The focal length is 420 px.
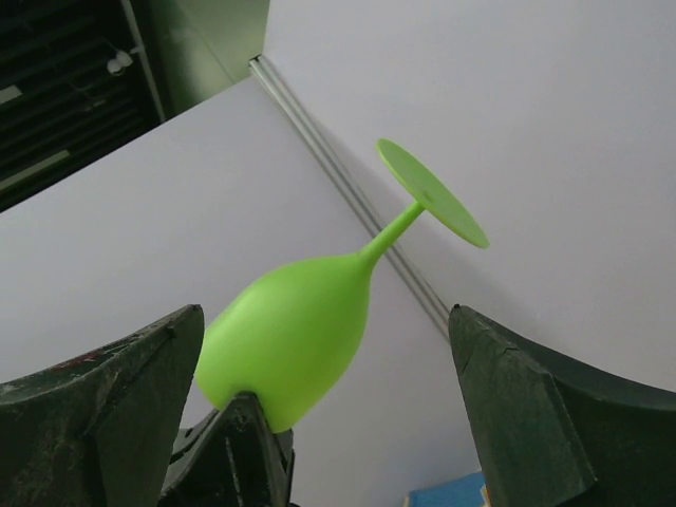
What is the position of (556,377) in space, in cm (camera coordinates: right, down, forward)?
(4.5, 2.5, 8.4)

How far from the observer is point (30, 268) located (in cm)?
72.8

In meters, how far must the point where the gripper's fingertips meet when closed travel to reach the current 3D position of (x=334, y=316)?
0.069

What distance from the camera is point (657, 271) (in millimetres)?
423

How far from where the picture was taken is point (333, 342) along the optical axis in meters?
0.220

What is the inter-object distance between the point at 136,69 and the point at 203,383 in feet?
8.500

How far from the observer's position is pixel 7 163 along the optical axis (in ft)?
7.795

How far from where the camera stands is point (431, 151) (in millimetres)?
601

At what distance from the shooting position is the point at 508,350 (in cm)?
10.2

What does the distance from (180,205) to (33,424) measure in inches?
31.11

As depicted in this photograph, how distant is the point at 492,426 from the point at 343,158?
30.15 inches

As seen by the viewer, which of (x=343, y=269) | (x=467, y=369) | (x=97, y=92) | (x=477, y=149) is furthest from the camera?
(x=97, y=92)

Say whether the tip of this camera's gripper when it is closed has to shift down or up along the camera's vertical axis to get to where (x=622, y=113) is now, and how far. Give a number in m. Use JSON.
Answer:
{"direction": "up", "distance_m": 0.146}

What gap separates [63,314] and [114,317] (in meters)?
0.084

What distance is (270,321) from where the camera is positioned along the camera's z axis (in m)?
0.216

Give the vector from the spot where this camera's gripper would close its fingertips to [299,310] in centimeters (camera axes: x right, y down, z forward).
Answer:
(-1.6, 0.7, 6.6)

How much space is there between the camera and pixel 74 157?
107.31 inches

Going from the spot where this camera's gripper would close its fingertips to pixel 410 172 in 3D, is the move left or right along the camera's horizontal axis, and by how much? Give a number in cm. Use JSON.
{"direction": "right", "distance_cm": 3.8}

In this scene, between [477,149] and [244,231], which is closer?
[477,149]

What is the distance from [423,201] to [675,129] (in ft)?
0.968

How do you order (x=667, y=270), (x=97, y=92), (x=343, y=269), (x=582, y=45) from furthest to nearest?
1. (x=97, y=92)
2. (x=667, y=270)
3. (x=582, y=45)
4. (x=343, y=269)

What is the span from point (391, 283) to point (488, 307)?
0.721ft

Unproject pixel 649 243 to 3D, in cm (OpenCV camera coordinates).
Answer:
(31.3, -1.4, 41.2)

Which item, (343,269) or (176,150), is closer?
(343,269)

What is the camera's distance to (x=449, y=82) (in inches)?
19.52

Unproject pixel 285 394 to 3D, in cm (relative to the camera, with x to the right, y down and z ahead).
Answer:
(-2.8, 7.5, 22.4)
